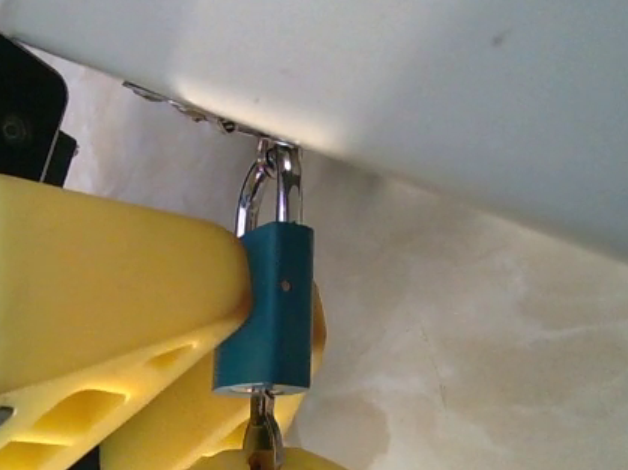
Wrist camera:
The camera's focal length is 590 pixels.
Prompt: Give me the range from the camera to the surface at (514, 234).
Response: Estimated at 12.5cm.

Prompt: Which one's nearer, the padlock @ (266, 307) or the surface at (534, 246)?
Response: The nearer one is the padlock @ (266, 307).

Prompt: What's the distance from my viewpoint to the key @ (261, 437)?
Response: About 8.8cm from the camera.

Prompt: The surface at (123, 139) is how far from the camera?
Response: The depth is 28.7cm.

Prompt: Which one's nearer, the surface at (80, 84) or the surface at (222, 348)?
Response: The nearer one is the surface at (222, 348).

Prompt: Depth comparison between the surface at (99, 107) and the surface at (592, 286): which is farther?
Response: Looks like the surface at (99, 107).

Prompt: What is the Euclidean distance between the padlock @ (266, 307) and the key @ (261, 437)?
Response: The distance is about 2.0cm.

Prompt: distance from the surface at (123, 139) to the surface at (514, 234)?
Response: Estimated: 21.7cm.

